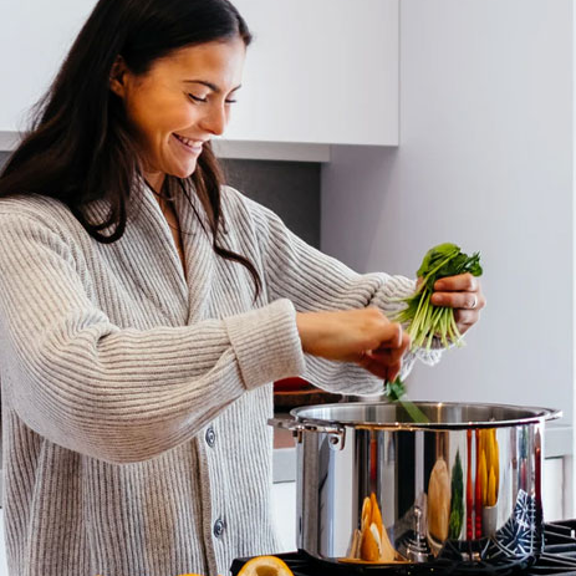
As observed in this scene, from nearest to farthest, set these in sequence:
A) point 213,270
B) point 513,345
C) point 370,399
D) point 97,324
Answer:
point 97,324 < point 213,270 < point 370,399 < point 513,345

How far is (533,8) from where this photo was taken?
3.03 meters

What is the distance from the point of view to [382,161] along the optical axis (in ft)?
11.2

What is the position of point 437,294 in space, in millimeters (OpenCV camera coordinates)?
(178, 7, 1870)

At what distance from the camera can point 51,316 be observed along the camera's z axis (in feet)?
5.28

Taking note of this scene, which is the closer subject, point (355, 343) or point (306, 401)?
point (355, 343)

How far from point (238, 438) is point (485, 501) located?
637 millimetres

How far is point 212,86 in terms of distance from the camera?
189 centimetres

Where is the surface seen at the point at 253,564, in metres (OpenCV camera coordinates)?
(-0.03, 0.25, 1.42)

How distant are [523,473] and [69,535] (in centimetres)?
67

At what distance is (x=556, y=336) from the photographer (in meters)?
2.98

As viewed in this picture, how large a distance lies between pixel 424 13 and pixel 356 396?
1165 millimetres

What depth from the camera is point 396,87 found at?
3.33 meters

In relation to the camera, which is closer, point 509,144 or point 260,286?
point 260,286

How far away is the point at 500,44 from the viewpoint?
3.09 meters

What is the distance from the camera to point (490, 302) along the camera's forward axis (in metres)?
3.12

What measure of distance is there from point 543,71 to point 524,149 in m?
0.16

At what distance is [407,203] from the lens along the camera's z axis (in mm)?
3349

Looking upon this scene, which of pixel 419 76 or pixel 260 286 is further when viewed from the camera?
pixel 419 76

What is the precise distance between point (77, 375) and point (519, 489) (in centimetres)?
45

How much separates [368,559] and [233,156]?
2225 millimetres

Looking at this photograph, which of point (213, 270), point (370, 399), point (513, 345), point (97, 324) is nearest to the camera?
point (97, 324)

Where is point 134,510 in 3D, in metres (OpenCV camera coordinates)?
(-0.18, 0.26, 1.85)
